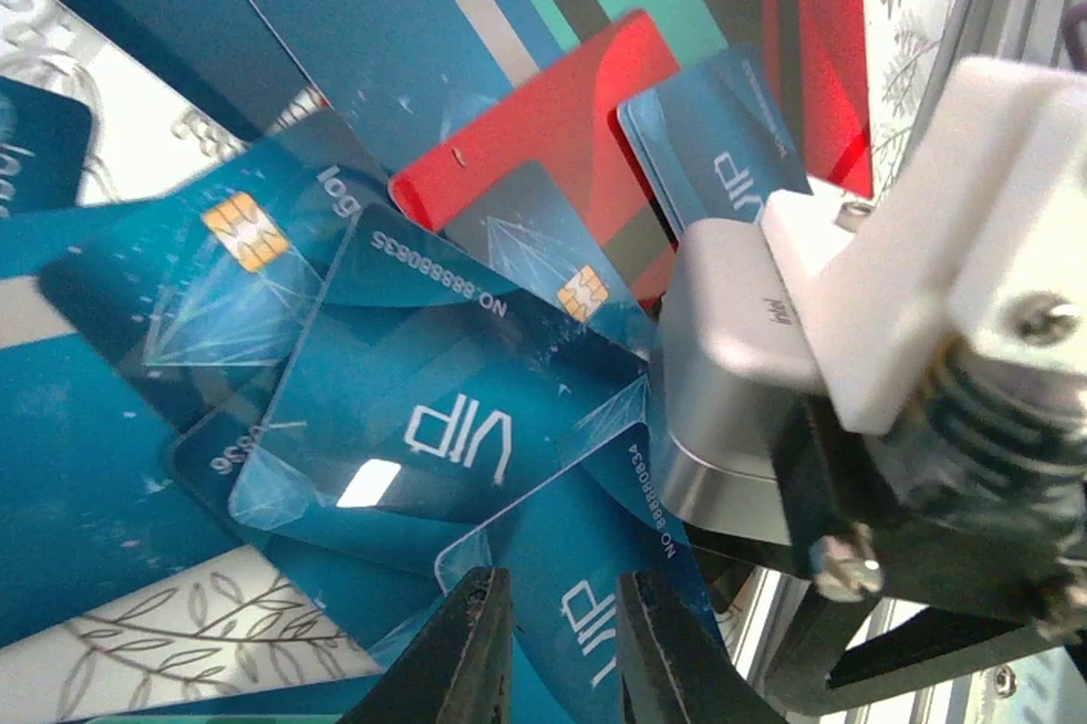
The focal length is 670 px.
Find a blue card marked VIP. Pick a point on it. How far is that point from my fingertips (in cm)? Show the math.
Where the fingertips would meet: pixel (566, 605), depth ≈ 9.5 cm
Blue card marked VIP: pixel (187, 286), depth ≈ 9.9 cm
Ahead = object depth − fingertip depth = 9.9 − 9.5 = 0.4 cm
Right of the fingertips ≈ -5.7 cm
Down from the fingertips ≈ -4.6 cm
Total distance = √(ahead² + right² + down²) = √(0.4² + (-5.7)² + (-4.6)²) = 7.3 cm
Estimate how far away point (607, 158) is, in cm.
14.9
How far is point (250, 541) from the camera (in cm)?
10.0
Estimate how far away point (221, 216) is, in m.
0.103
